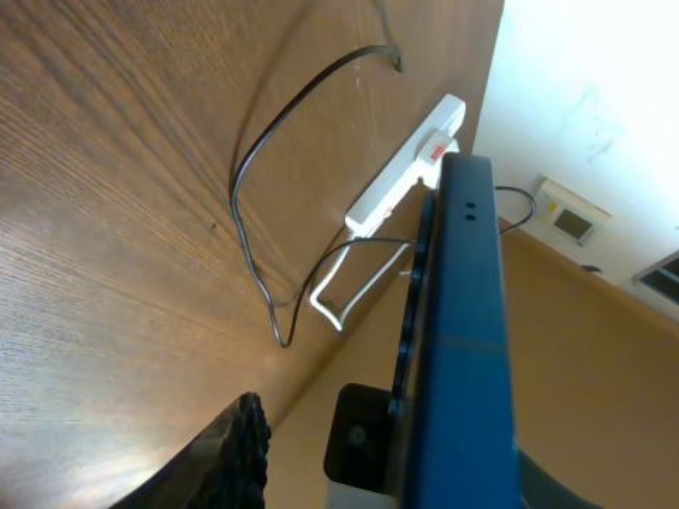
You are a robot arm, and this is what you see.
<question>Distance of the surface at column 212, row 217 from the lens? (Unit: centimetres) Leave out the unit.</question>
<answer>33.1</answer>
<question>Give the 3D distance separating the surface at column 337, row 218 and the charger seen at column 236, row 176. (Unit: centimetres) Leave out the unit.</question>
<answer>21.0</answer>
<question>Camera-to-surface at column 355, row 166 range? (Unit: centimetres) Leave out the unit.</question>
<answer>47.4</answer>
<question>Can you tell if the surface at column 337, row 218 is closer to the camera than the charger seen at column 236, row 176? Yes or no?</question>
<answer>no</answer>
